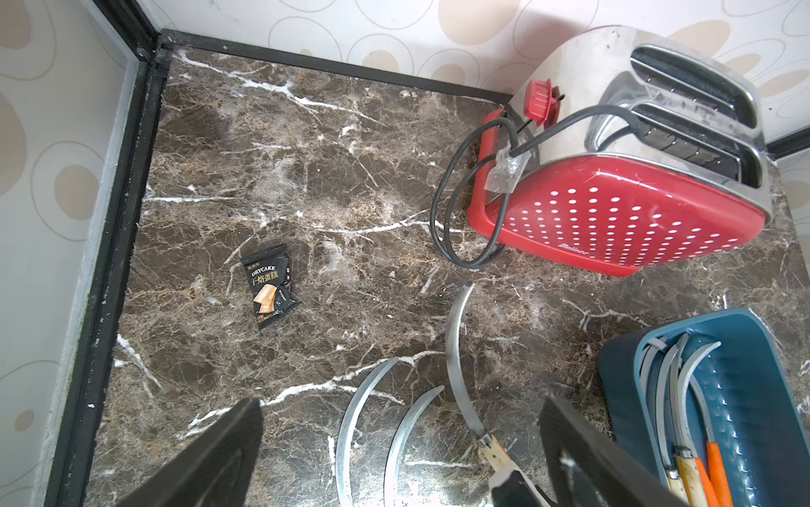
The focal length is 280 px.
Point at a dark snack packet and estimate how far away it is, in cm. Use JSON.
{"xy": [265, 265], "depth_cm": 32.2}
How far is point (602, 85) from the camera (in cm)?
26.1
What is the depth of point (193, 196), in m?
0.339
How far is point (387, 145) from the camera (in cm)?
40.6
